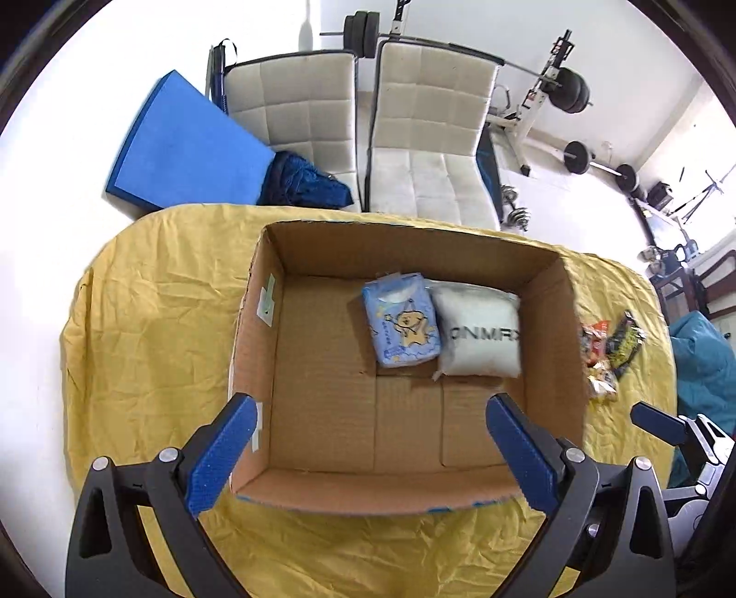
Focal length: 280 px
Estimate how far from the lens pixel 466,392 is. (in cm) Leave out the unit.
31.0
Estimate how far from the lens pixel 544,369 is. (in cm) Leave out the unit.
28.4
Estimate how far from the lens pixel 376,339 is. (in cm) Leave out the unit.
29.3
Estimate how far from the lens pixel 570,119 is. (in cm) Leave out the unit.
132.6
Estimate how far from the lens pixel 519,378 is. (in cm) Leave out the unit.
31.9
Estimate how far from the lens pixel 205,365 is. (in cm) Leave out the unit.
29.5
